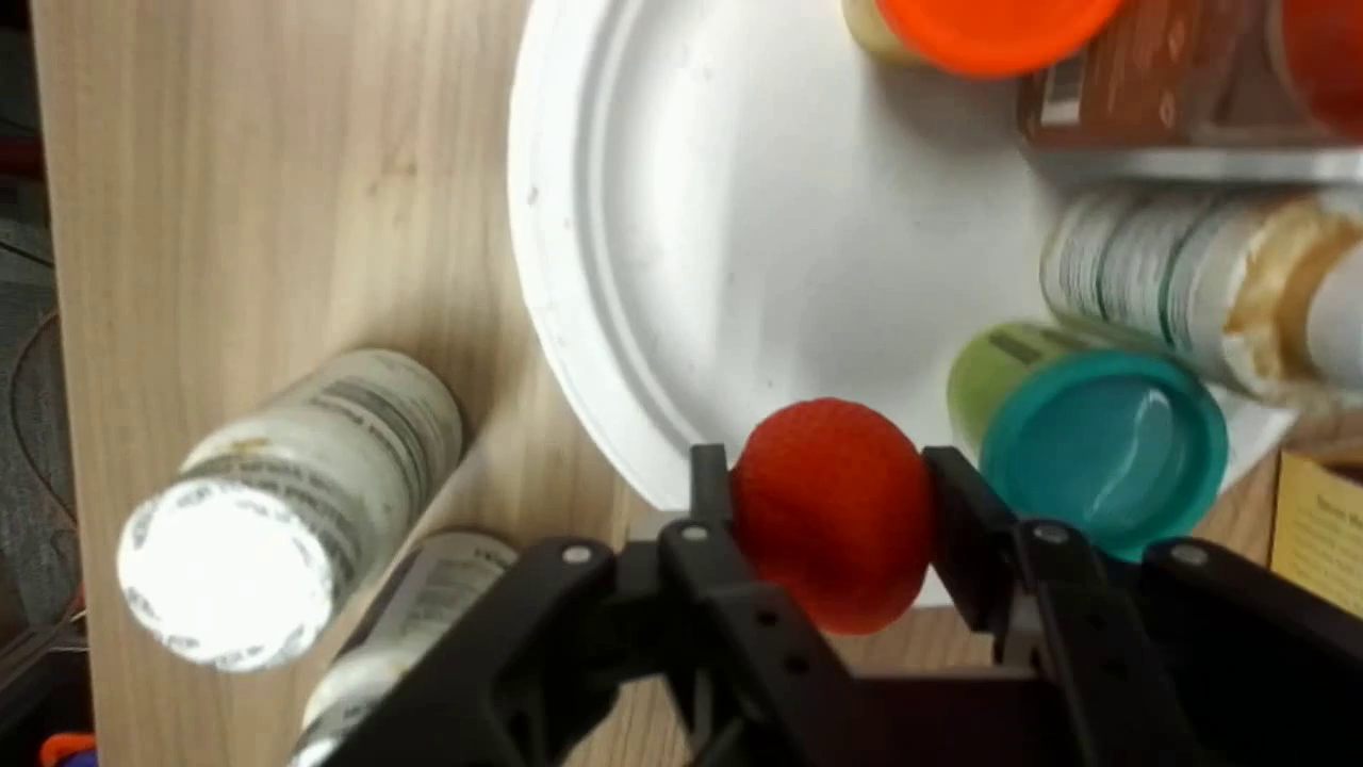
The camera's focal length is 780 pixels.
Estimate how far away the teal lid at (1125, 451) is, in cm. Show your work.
Physical span ≈ 5.0 cm
Edge pixels: (1007, 398), (1217, 492)
Span in the image = √((1217 - 1007)² + (492 - 398)²) = 230 px
Distance from the camera = focal length · physical span / span in the image = 780 · 5.0 / 230 = 17.0 cm
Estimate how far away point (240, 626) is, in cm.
14.7
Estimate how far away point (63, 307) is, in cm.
21.4
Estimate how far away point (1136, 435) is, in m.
0.174
